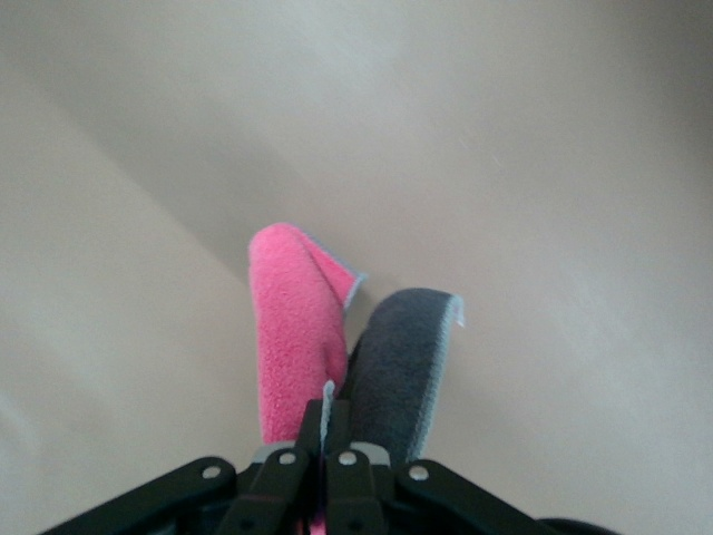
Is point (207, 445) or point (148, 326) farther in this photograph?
point (207, 445)

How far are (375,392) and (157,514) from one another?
11.7 centimetres

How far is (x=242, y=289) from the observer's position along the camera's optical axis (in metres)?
0.474

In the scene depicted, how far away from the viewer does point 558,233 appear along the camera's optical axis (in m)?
0.463

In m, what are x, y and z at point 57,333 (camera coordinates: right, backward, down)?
(-0.342, -0.483, 0.073)

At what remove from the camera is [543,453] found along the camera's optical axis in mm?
523

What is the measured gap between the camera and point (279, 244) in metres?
0.274

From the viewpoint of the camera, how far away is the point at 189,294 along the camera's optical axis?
0.475m

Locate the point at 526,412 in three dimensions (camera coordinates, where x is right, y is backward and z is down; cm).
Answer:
(19.9, -51.1, 17.1)

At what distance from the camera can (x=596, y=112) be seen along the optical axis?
0.433 m

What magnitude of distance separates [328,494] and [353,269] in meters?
0.373

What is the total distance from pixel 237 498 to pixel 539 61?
1.517 feet

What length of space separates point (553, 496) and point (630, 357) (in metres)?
0.201

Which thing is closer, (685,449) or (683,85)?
(683,85)

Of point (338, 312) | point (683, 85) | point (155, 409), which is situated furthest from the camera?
point (155, 409)

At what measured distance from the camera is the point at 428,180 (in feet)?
1.473

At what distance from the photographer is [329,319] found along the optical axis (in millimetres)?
240

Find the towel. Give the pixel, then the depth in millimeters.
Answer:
(295,336), 231 millimeters
